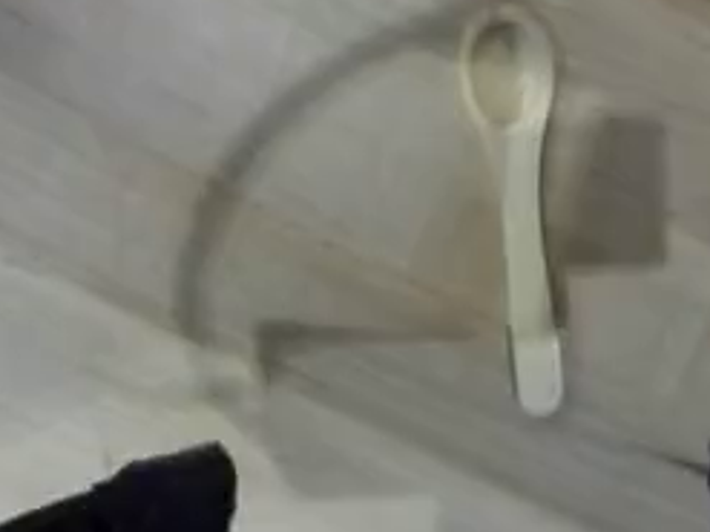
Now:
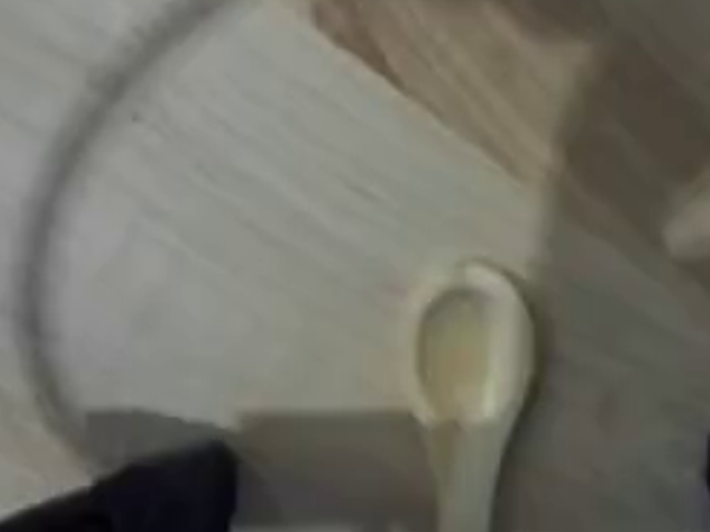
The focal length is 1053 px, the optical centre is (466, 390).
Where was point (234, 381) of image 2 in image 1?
[342, 127]
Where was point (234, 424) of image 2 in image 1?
[345, 162]
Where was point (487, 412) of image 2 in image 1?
[526, 119]
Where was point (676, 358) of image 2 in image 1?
[653, 59]
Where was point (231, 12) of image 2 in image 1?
out of view
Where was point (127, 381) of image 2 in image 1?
[266, 140]
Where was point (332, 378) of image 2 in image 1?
[411, 114]
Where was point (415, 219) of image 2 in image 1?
out of view
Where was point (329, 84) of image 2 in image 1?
out of view
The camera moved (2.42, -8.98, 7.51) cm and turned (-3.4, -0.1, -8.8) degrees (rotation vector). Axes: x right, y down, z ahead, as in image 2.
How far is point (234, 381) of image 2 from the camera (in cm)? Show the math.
Match in image 1: (342, 127)
Lens distortion: small
Corrected for the turn = (342, 127) rotated by (3.4, 0.1, 8.8) degrees = (389, 44)
Disparity in y = 44 - 381 = -337 px
Pixels from centre = 44 - 390 = -346 px
Depth = (focal length * move down - pixels from centre * move ahead) / disparity = (1053 * (-8.98) - (-346) * 7.51) / (-337) = (-9455.94 - (-2598.46)) / (-337) = -6857.48 / (-337) = 20.3 cm
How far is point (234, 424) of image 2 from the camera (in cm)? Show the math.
Match in image 1: (345, 162)
Lens distortion: small
Corrected for the turn = (345, 162) rotated by (3.4, 0.1, 8.8) degrees = (387, 80)
Disparity in y = 80 - 424 = -344 px
Pixels from centre = 80 - 390 = -310 px
Depth = (focal length * move down - pixels from centre * move ahead) / disparity = (1053 * (-8.98) - (-310) * 7.51) / (-344) = (-9455.94 - (-2328.1)) / (-344) = -7127.84 / (-344) = 20.7 cm
